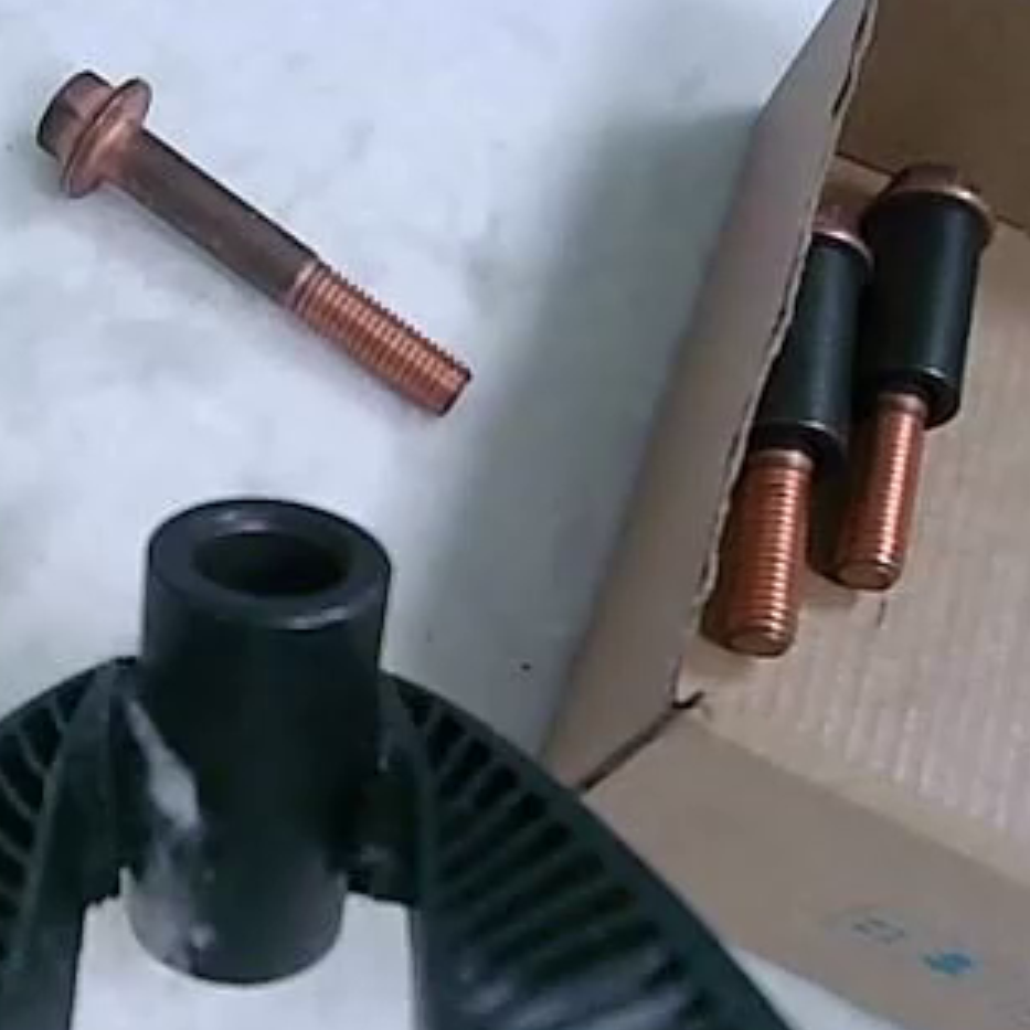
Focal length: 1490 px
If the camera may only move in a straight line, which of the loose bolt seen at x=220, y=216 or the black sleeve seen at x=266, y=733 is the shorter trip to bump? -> The black sleeve
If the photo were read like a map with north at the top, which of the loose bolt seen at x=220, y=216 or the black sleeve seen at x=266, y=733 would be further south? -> The black sleeve
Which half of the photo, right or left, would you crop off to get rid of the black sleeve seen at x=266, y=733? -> Left
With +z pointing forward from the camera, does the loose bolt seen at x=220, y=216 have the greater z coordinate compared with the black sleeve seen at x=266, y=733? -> Yes
